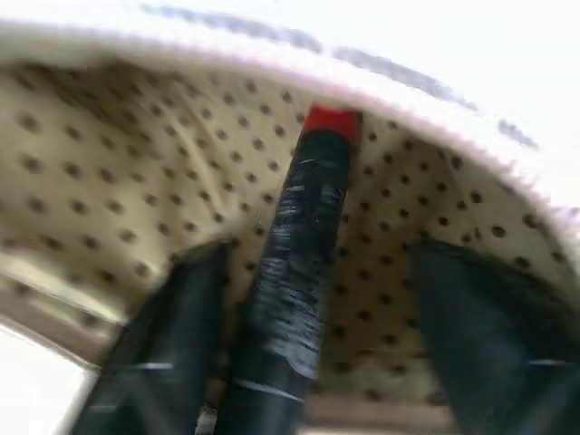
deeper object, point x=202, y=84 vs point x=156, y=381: Point x=202, y=84.
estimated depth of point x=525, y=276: 2.8 in.
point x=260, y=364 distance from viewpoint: 2.8 in.
